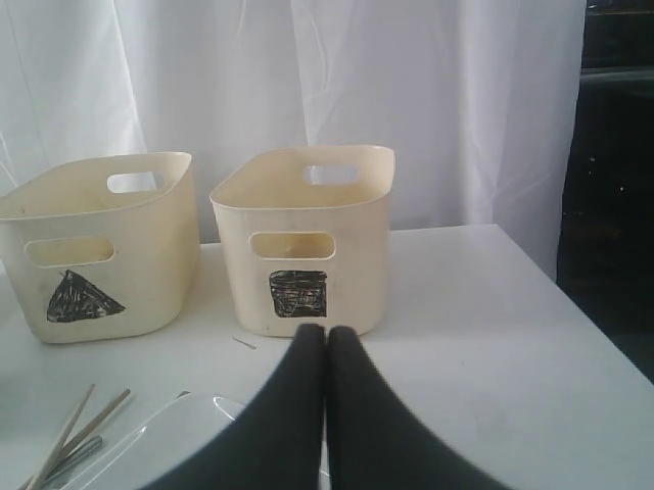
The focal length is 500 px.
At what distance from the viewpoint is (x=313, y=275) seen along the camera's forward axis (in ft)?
1.61

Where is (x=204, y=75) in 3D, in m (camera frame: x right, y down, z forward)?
(-0.171, -0.215, 0.714)

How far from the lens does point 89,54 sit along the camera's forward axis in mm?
696

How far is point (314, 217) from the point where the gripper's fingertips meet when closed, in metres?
0.33

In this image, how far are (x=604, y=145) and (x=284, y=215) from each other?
138.9cm

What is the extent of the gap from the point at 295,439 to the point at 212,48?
70.5 centimetres

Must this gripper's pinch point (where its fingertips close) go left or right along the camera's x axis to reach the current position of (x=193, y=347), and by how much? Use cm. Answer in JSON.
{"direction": "left", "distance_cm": 13.9}

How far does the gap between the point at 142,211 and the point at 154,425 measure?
20.2 cm

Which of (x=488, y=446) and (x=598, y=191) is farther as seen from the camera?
(x=598, y=191)

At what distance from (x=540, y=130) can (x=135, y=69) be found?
0.58 metres

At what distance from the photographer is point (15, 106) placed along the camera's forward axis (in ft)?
2.36

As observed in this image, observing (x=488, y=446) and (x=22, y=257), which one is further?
(x=22, y=257)

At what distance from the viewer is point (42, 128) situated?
0.73 metres

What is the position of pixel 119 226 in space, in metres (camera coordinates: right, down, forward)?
(-0.202, -0.001, 0.495)

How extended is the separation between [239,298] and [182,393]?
108mm

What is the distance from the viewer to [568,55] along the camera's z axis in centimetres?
68.7

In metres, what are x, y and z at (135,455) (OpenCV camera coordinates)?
(-0.148, 0.178, 0.396)

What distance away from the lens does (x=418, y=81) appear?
728 mm

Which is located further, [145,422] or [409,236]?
[409,236]

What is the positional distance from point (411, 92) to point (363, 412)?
0.70 metres

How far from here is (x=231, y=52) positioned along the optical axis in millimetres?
704

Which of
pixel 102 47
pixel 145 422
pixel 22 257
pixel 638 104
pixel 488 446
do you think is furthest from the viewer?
pixel 638 104

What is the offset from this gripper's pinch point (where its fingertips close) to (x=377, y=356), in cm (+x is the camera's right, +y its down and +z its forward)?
(5.1, 9.4, 36.9)

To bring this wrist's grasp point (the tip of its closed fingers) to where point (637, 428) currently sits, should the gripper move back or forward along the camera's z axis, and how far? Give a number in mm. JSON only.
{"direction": "forward", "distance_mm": 255}

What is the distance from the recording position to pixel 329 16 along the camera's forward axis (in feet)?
2.27

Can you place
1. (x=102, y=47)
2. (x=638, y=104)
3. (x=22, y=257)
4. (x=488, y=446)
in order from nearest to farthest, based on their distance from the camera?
(x=488, y=446)
(x=22, y=257)
(x=102, y=47)
(x=638, y=104)

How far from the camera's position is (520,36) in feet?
2.21
